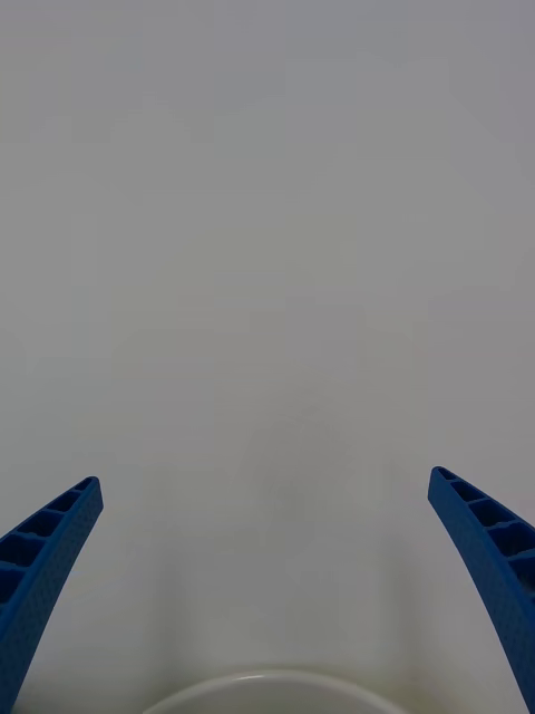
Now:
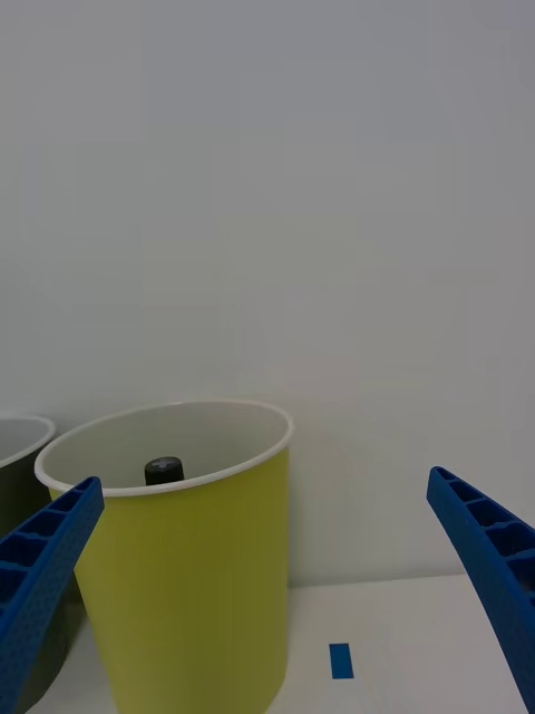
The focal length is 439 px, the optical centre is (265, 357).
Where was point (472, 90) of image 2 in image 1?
out of view
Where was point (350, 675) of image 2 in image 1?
out of view
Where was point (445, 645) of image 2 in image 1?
out of view
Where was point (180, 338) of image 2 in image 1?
[248, 562]
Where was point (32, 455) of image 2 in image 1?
out of view
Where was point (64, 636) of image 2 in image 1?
out of view
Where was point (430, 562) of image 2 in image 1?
out of view
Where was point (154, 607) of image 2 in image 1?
out of view
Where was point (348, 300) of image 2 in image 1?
out of view
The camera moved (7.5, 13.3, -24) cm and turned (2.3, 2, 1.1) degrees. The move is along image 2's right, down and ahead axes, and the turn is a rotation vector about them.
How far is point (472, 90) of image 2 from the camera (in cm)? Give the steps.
Match in image 1: out of view, so can't triangulate
Estimated depth ≈ 39.8 cm
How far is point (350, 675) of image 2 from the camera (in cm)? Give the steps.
Match in image 1: out of view, so can't triangulate
Estimated depth ≈ 38.7 cm
